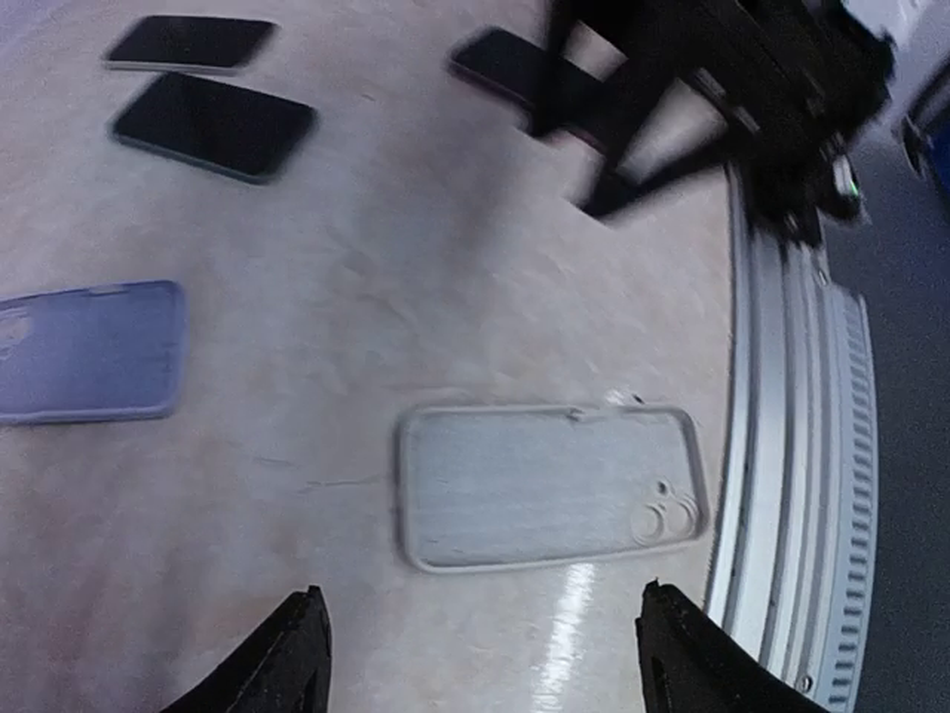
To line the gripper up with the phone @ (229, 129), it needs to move 15.7 centimeters left.
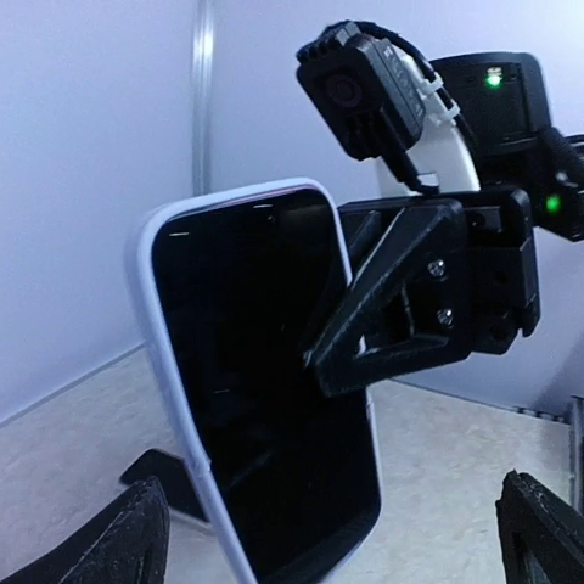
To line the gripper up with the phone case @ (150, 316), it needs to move 4.2 centimeters left.
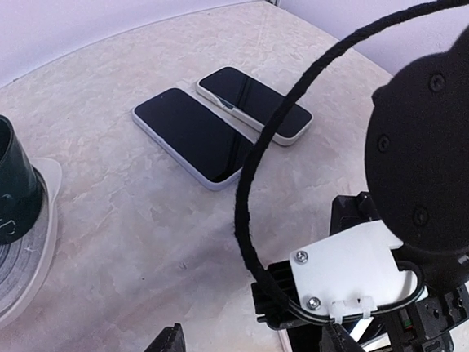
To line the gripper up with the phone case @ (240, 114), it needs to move 1.0 centimeters left.
